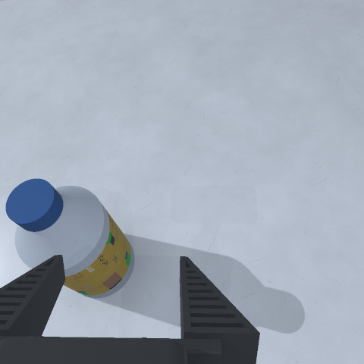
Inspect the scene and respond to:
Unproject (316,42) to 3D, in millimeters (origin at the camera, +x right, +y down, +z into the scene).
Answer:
(174, -181, 418)

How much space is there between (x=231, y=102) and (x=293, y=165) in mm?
108

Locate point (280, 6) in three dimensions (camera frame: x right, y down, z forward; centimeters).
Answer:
(14.1, -25.3, 46.3)

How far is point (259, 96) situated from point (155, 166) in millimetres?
152

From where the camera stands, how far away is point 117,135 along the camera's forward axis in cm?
37.5

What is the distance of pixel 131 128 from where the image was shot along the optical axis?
378 mm

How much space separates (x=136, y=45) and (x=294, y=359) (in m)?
0.42

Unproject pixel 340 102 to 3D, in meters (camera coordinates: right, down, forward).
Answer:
(0.177, -0.089, 0.364)

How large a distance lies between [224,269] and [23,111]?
0.33 metres

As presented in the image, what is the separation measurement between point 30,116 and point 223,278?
0.32m

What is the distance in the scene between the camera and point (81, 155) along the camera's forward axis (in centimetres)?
36.5

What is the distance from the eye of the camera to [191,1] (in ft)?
1.62

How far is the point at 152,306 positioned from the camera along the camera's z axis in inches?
10.80

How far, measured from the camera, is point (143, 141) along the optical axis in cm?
36.6

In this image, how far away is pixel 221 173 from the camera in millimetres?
334

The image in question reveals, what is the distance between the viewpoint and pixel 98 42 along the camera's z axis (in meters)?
0.47

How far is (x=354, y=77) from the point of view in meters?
0.38
